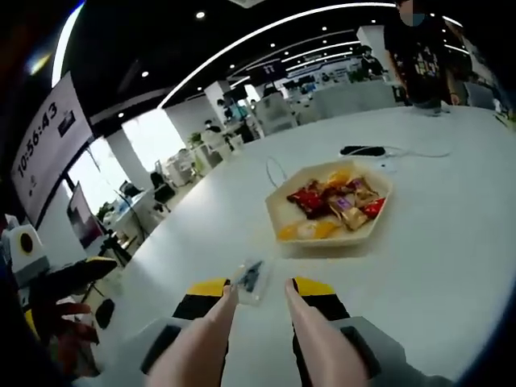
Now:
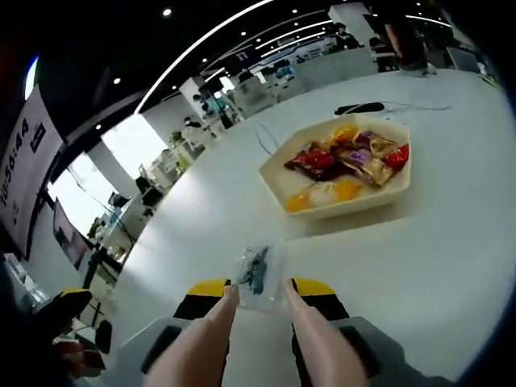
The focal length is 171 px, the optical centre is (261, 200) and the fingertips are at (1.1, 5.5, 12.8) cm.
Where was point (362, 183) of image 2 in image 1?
[341, 224]
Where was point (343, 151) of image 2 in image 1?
[332, 196]
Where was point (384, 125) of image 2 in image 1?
[374, 174]
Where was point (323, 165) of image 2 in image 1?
[313, 206]
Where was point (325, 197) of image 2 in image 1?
[308, 233]
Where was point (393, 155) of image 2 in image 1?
[370, 206]
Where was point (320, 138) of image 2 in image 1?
[320, 178]
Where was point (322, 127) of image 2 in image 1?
[324, 168]
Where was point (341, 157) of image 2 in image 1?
[329, 201]
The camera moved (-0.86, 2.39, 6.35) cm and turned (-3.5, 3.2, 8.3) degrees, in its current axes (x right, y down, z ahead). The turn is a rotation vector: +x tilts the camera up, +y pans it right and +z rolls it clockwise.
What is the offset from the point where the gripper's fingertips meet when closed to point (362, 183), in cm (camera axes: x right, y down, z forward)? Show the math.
Match in image 1: (341, 224)
Lens distortion: too large to triangulate
Estimated depth ≈ 15.9 cm
Right of the camera ≈ 10.8 cm
Down from the camera ≈ -1.8 cm
From the fingertips = (right, down, depth) - fingertips = (10.8, -1.8, 15.9) - (1.1, 5.5, 12.8) = (9.7, -7.3, 3.1) cm
Is that point where the fingertips would close? no
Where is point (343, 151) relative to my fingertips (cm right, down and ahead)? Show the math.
Match in image 1: (332, 196)
Lens distortion: too large to triangulate
Estimated depth ≈ 19.2 cm
Right of the camera ≈ 10.4 cm
Down from the camera ≈ -6.1 cm
From the fingertips = (right, down, depth) - fingertips = (10.4, -6.1, 19.2) - (1.1, 5.5, 12.8) = (9.3, -11.6, 6.4) cm
Is that point where the fingertips would close? no
